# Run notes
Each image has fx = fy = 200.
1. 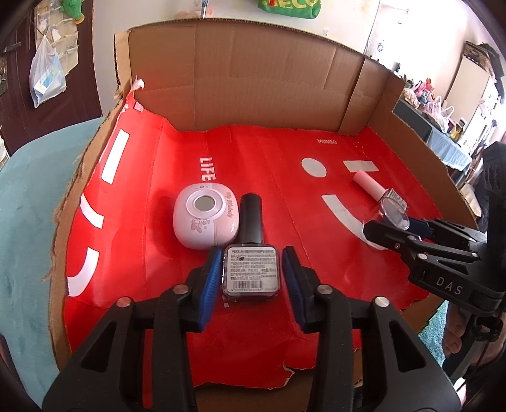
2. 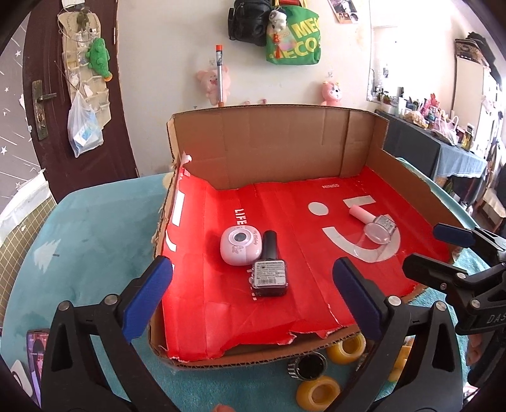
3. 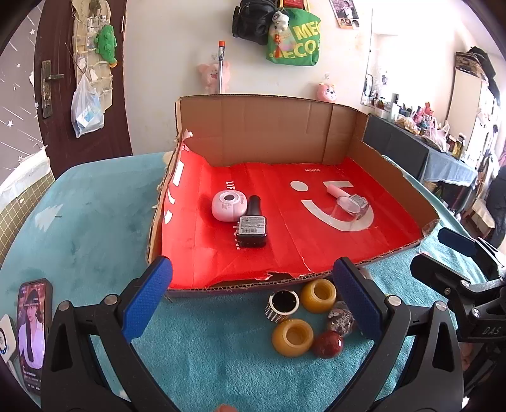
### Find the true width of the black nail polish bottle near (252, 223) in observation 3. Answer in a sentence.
Side to side, the width of the black nail polish bottle near (252, 223) in observation 3 is about 3.2 cm.

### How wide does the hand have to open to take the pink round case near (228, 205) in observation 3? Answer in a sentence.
Measured across, the pink round case near (228, 205) in observation 3 comes to 4.5 cm.

